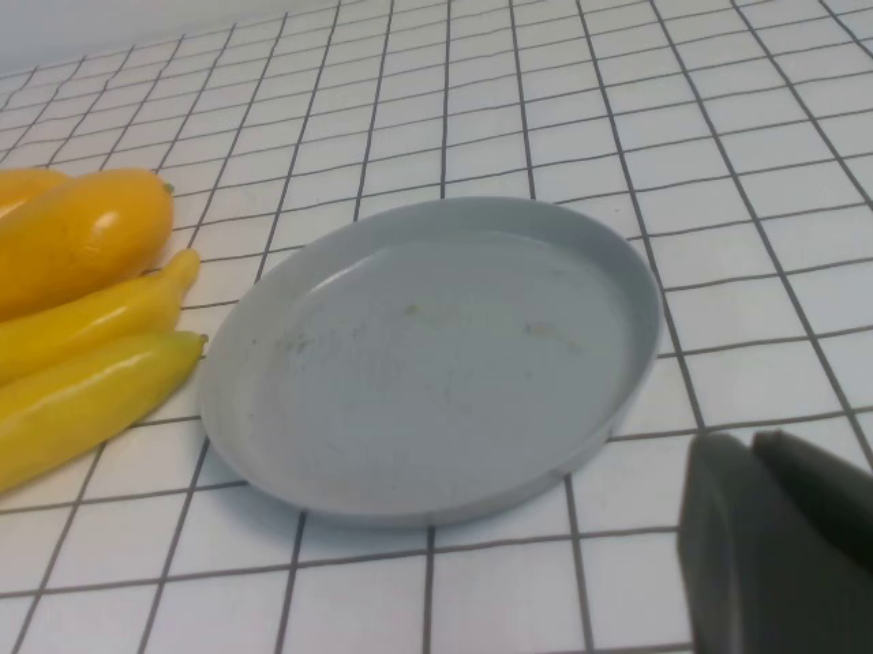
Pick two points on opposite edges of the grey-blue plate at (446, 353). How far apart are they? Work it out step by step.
Actual size ≈ 19.0 cm
Opposite edges: (201, 399), (660, 327)
Size in the image = √((660 − 201)² + (399 − 327)²) = 465 px
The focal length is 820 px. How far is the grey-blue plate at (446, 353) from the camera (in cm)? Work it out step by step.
Distance from the camera = focal length × actual size ÷ size in the image = 820 × 19.0 ÷ 465 = 33.5 cm
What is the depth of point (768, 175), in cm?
41.0
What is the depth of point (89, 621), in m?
0.30
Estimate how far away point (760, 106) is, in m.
0.46
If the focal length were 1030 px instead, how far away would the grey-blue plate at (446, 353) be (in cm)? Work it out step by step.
Distance from the camera = focal length × actual size ÷ size in the image = 1030 × 19.0 ÷ 465 = 42.1 cm
